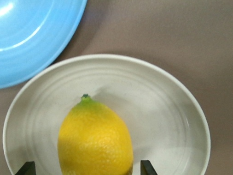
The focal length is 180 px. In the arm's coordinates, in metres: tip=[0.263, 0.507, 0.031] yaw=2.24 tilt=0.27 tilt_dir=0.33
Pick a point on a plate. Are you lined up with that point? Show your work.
Plate: pixel (173, 120)
Going straight down, the gripper lands at: (88, 163)
Gap right in the image ≈ 0.079 m
Gap up in the image ≈ 0.032 m
Image right, in the arm's axes = (cos(yaw), sin(yaw)) = (cos(2.24), sin(2.24)) = (-0.620, 0.784)
Image up, in the arm's axes = (-sin(yaw), cos(yaw)) = (-0.784, -0.620)
Move = gap right × image right + gap up × image up = 0.079 × (-0.620, 0.784) + 0.032 × (-0.784, -0.620) = (-0.074, 0.042) m
Goal = tip + move = (0.263, 0.507) + (-0.074, 0.042) = (0.189, 0.549) m
Distance to move = √((-0.074)² + 0.042²) = 0.085 m
Lined up (within 0.02 m)? 0.085 ≥ 0.02, so no
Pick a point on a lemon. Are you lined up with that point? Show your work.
Lemon: pixel (95, 151)
Going straight down, the gripper lands at: (88, 163)
Gap right in the image ≈ 0.008 m
Gap up in the image ≈ 0.028 m
Image right, in the arm's axes = (cos(yaw), sin(yaw)) = (cos(2.24), sin(2.24)) = (-0.620, 0.784)
Image up, in the arm's axes = (-sin(yaw), cos(yaw)) = (-0.784, -0.620)
Move = gap right × image right + gap up × image up = 0.008 × (-0.620, 0.784) + 0.028 × (-0.784, -0.620) = (-0.027, -0.011) m
Goal = tip + move = (0.263, 0.507) + (-0.027, -0.011) = (0.236, 0.496) m
Distance to move = √((-0.027)² + (-0.011)²) = 0.029 m
Lined up (within 0.02 m)? 0.029 ≥ 0.02, so no
